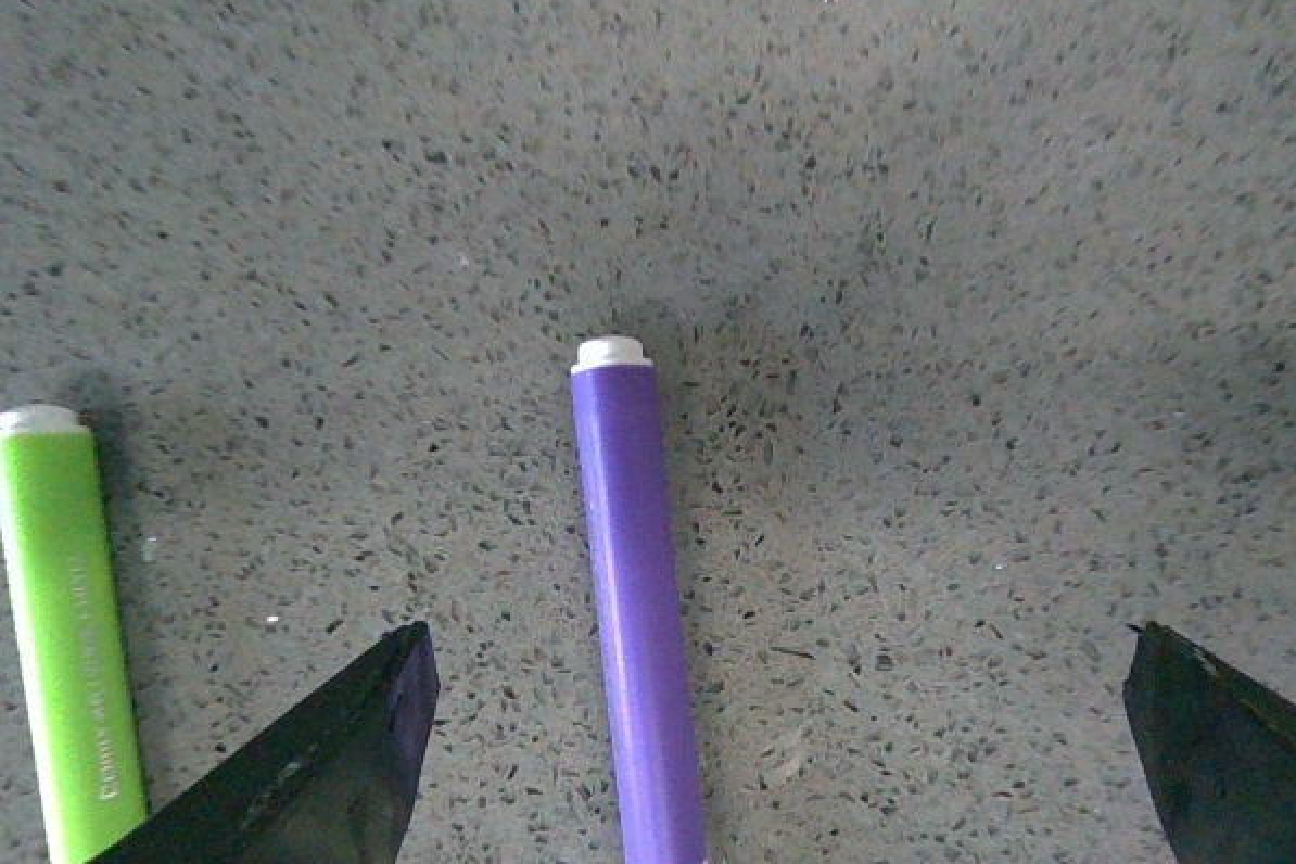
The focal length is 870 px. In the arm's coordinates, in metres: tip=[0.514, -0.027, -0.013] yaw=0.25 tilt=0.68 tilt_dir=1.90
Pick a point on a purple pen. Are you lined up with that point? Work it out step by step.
Purple pen: pixel (615, 376)
Where the gripper would land if lowered vertically: (756, 640)
Gap right in the image ≈ -0.025 m
Gap up in the image ≈ 0.046 m
Image right, in the arm's axes = (cos(yaw), sin(yaw)) = (cos(0.25), sin(0.25)) = (0.969, 0.247)
Image up, in the arm's axes = (-sin(yaw), cos(yaw)) = (-0.247, 0.969)
Move = gap right * image right + gap up * image up = -0.025 * (0.969, 0.247) + 0.046 * (-0.247, 0.969) = (-0.036, 0.038) m
New position = tip + move = (0.514, -0.027) + (-0.036, 0.038) = (0.478, 0.011) m
Distance to move = sqrt((-0.036)^2 + 0.038^2) = 0.052 m
Lined up (within 0.02 m)? 0.052 >= 0.02, so no
